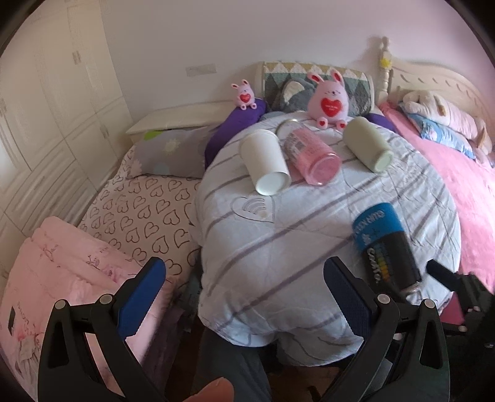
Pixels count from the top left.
The distance from the camera to the pink jar is 26.5 centimeters.
To grasp the white cup, the gripper must open about 6.0 centimeters.
Of the dark can and the white cup, the one with the larger depth is the white cup.
